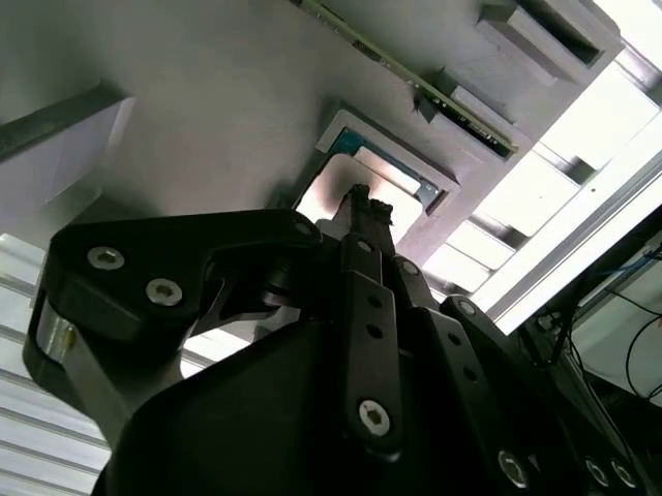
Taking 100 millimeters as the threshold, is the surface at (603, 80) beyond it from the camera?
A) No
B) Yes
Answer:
B
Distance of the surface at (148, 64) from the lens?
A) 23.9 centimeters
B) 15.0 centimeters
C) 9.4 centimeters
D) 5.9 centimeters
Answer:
B
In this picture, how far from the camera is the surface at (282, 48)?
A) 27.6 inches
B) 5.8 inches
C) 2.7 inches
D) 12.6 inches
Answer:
B
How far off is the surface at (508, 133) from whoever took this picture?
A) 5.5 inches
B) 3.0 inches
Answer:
A
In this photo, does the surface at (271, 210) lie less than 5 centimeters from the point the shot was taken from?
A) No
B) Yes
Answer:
A
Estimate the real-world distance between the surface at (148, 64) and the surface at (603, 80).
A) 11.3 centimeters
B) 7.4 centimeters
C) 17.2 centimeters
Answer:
C
